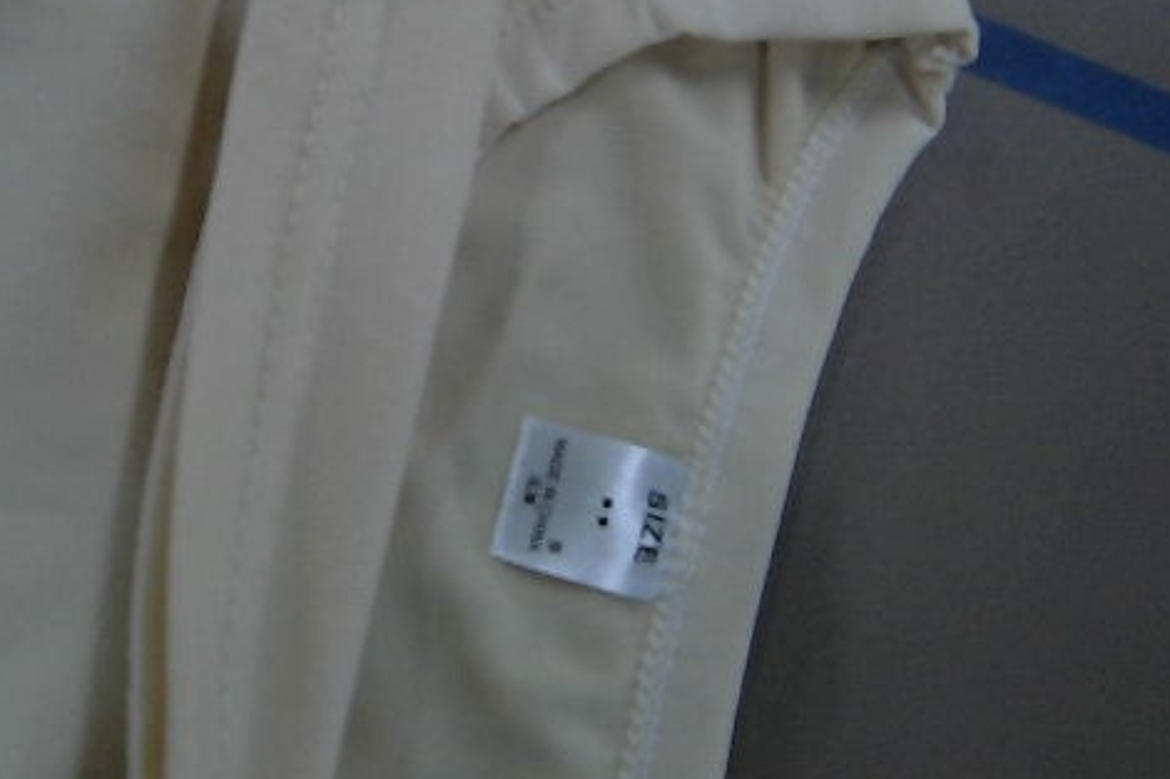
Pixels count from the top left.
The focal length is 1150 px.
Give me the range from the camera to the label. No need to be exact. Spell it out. sixteen centimetres
